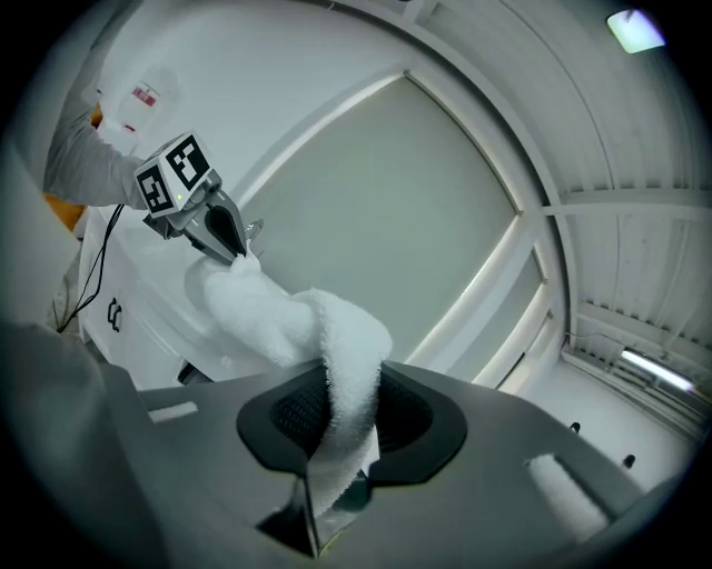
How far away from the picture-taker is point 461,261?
3.568 feet

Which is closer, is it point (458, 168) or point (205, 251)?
point (205, 251)

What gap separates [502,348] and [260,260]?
2337mm

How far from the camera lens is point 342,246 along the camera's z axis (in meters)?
0.933

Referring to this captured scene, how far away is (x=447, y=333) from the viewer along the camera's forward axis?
3.550ft

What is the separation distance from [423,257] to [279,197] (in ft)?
3.066

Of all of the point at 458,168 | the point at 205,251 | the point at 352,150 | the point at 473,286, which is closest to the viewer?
the point at 205,251

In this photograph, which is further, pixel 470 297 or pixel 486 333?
pixel 486 333

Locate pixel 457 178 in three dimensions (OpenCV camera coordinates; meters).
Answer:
(0.711, -0.701, 0.963)

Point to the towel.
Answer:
(279, 317)

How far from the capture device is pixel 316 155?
2.667 ft

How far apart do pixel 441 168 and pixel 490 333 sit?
1.496 meters

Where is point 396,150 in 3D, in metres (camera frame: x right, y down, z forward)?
(0.249, -0.791, 0.871)

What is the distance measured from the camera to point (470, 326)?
102.9 centimetres

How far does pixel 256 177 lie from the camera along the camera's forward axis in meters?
0.714

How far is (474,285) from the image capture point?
113.5cm

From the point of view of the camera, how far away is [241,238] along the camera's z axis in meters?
0.240

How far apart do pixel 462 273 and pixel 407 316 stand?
51.8cm
